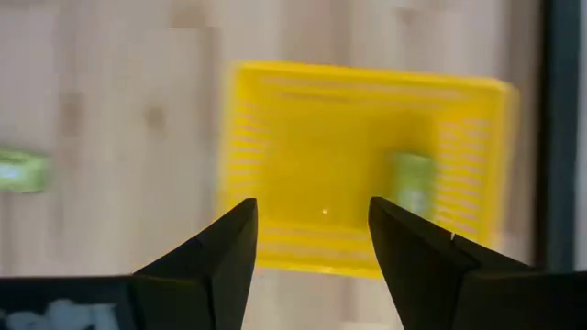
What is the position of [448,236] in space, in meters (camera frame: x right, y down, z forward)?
(0.040, 0.019, 0.076)

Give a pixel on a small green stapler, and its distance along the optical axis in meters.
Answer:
(413, 184), 0.198 meters

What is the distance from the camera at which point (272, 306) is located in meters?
0.223

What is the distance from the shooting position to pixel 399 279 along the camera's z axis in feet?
0.280

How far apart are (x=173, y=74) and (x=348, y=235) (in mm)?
174

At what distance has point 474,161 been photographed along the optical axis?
19.4cm

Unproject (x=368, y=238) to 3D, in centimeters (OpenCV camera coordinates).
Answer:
(5.5, 5.4, 21.5)

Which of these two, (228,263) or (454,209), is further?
(454,209)

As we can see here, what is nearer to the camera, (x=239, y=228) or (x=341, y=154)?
(x=239, y=228)

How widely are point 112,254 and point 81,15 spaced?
0.182m

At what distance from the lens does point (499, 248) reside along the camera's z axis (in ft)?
0.701

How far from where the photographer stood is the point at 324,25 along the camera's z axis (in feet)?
0.705

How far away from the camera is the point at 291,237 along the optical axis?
0.715 feet

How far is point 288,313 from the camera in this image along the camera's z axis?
0.732ft

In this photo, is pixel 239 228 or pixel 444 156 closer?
pixel 239 228

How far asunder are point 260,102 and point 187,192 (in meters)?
0.087

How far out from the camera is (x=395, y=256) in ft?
0.286

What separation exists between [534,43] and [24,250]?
16.13 inches
